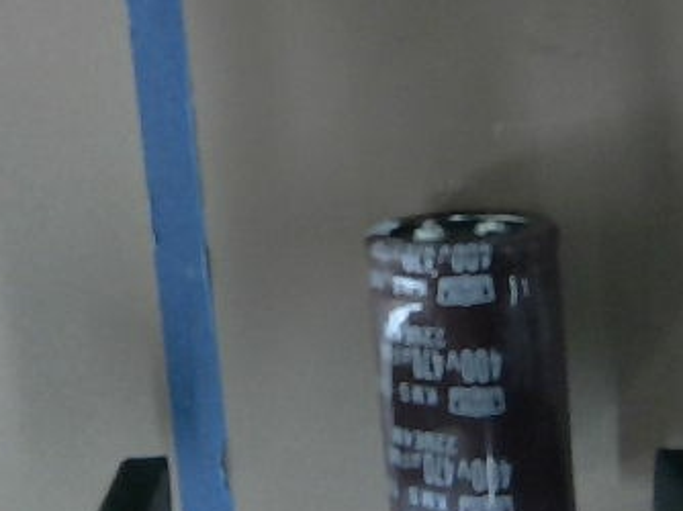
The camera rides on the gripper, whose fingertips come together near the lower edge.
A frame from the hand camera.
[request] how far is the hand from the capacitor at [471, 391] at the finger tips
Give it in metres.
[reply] 0.034 metres, roughly.
